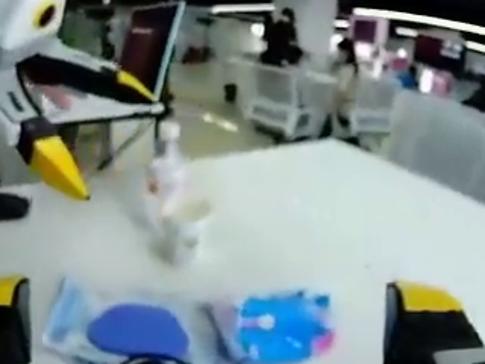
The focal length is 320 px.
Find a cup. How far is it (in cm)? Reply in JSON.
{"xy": [185, 217], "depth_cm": 42.9}
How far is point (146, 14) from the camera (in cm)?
82.5
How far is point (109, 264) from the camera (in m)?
0.419
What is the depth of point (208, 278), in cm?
41.5
